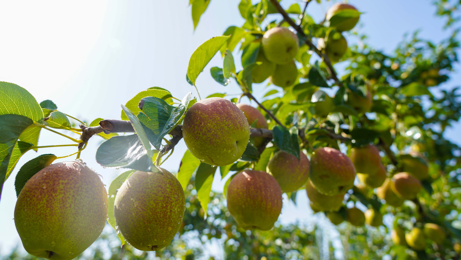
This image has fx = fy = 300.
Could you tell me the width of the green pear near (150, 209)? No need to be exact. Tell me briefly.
Roughly 6 cm.
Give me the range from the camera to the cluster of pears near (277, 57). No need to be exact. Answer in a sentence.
It's roughly 53 cm from the lens.
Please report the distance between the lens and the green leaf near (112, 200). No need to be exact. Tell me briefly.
Estimated at 32 cm.
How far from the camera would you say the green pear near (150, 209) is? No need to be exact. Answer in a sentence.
The camera is 27 cm from the green pear near (150, 209).
